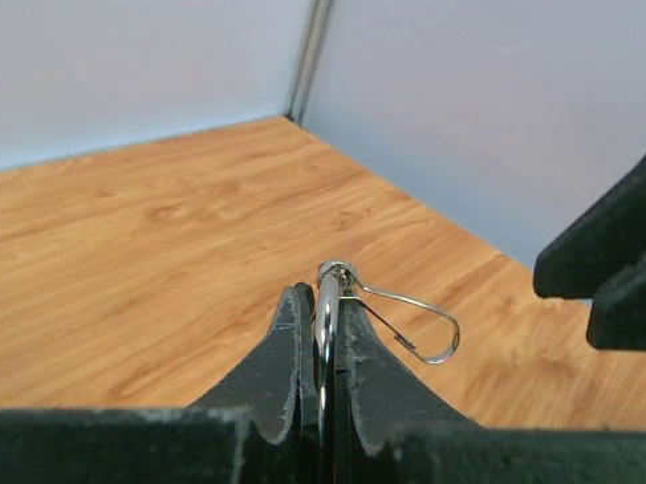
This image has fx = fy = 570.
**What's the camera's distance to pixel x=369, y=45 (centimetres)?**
Around 92.6 centimetres

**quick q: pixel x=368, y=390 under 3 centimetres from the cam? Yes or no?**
No

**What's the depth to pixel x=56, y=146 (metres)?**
Around 0.721 metres

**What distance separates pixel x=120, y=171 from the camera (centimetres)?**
Around 72.5 centimetres

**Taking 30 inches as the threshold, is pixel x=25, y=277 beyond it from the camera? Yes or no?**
No

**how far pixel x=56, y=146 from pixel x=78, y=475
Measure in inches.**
Around 30.4 inches

